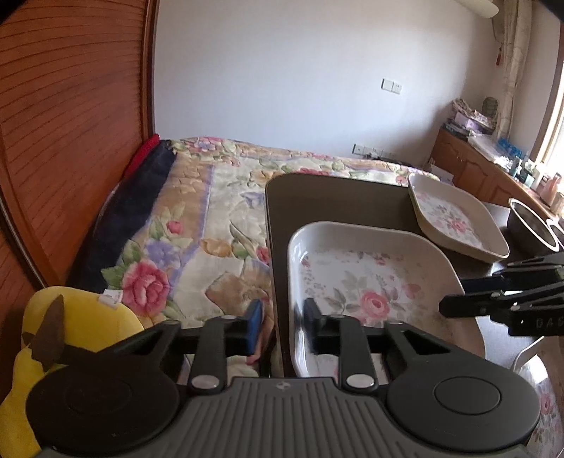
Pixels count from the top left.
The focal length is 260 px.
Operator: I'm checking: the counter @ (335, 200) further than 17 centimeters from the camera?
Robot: yes
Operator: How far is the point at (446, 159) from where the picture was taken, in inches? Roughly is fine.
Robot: approx. 67 inches
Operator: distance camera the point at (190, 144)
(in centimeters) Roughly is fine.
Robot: approx. 97 centimeters
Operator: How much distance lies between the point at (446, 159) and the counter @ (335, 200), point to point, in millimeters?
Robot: approx. 1995 millimeters
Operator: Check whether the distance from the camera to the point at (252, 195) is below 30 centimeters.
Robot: no
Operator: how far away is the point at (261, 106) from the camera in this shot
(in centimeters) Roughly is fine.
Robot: approx. 164 centimeters
